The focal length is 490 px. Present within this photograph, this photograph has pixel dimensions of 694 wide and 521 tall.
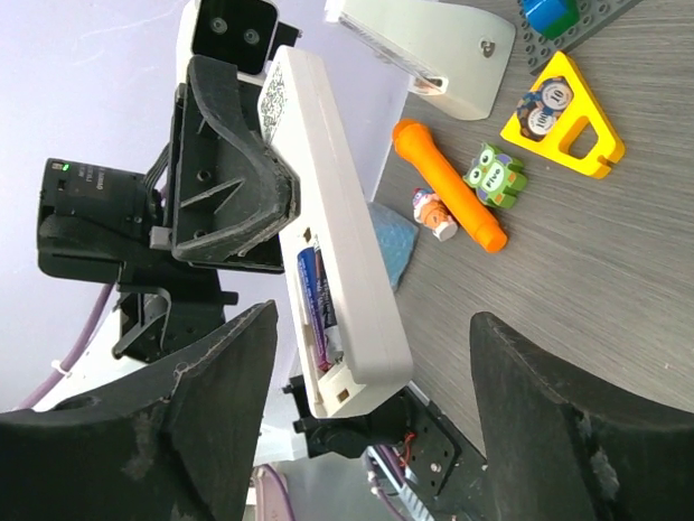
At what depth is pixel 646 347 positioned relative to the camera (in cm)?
35.4

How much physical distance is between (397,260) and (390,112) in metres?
0.268

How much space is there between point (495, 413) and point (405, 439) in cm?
48.0

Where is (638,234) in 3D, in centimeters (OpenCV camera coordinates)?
(23.5, -2.1, 37.2)

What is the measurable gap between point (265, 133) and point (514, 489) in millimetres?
165

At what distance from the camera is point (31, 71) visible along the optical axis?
563 millimetres

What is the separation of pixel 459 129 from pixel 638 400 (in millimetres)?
542

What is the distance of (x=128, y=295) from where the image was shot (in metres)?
0.371

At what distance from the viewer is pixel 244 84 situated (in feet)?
0.840

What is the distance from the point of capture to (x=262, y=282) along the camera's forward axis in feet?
2.581

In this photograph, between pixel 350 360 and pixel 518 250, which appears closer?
pixel 350 360

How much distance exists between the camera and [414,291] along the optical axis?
612mm

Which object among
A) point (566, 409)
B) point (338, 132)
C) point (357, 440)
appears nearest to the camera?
point (566, 409)

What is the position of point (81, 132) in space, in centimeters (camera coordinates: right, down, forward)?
(-32.0, -15.4, 60.5)

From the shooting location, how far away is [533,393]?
87mm

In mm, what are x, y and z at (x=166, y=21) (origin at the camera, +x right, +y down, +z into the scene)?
(-216, -286, 594)

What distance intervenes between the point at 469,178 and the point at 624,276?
201 mm

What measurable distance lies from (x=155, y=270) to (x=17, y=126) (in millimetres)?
391

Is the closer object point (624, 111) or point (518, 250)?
point (624, 111)

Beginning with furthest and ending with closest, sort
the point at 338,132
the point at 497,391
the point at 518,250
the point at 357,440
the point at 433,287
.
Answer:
the point at 433,287
the point at 357,440
the point at 518,250
the point at 338,132
the point at 497,391

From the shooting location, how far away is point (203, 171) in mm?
232

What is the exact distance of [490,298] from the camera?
0.500 metres

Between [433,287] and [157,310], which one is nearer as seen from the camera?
[157,310]
